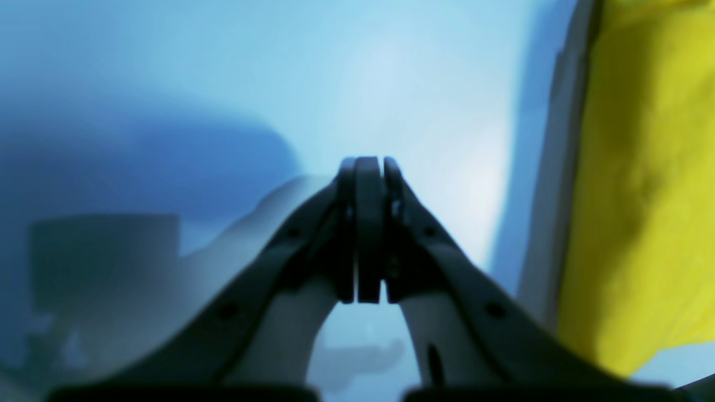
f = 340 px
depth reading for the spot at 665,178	154 mm.
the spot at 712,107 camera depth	152 mm.
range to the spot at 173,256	136 mm.
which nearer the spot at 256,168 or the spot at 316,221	The spot at 316,221.
